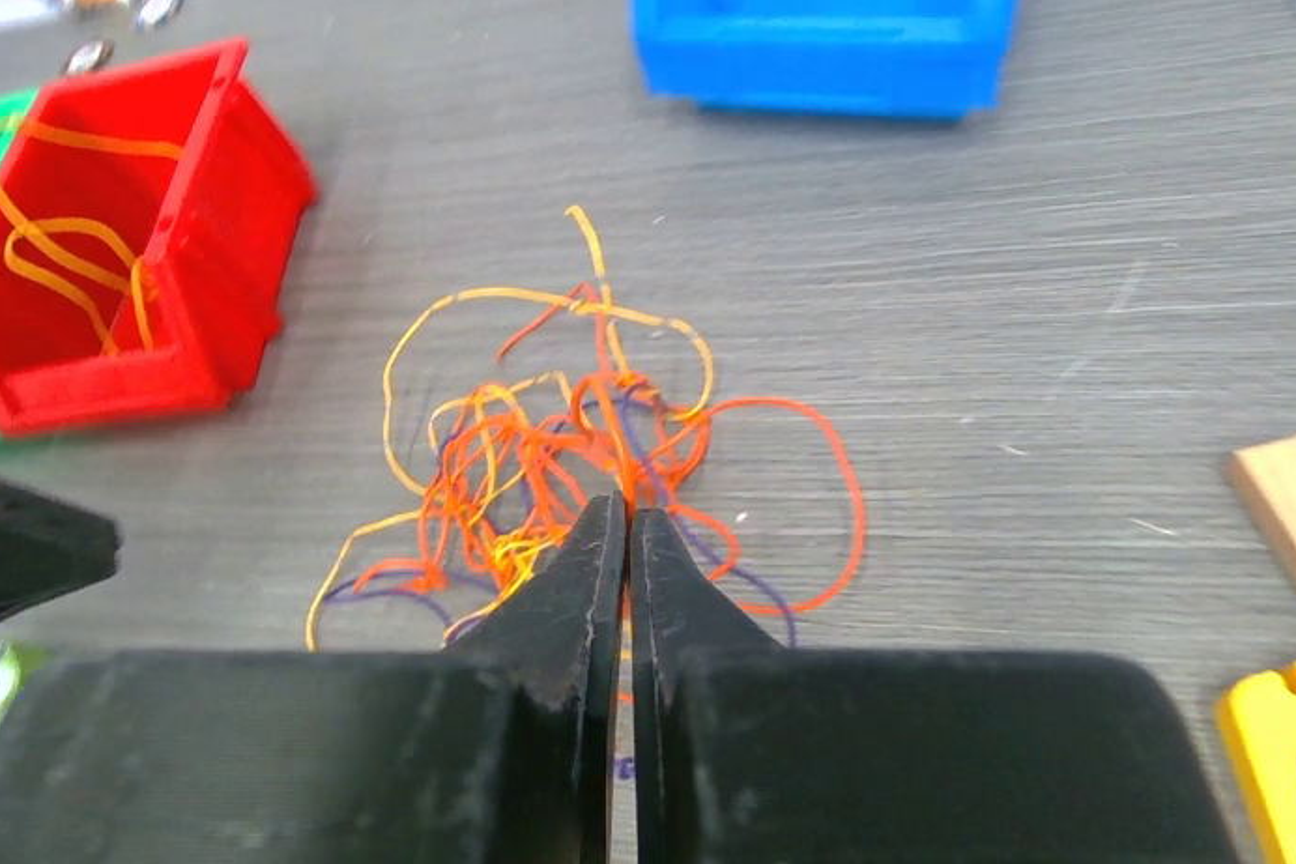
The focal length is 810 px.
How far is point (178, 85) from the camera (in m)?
0.401
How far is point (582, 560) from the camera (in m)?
0.112
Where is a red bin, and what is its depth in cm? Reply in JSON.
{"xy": [199, 206], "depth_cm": 34.6}
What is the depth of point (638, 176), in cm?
38.7
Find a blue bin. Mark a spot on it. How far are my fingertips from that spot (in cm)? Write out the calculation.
Where the fingertips would meet: at (625, 524), depth ≈ 14.9 cm
Blue bin: at (861, 47), depth ≈ 32.0 cm
Forward = object depth − fingertip depth = 32.0 − 14.9 = 17.1 cm
Right of the fingertips ≈ 9.0 cm
Down from the fingertips ≈ -17.0 cm
Total distance = √(forward² + right² + down²) = √(17.1² + 9.0² + (-17.0)²) = 25.7 cm
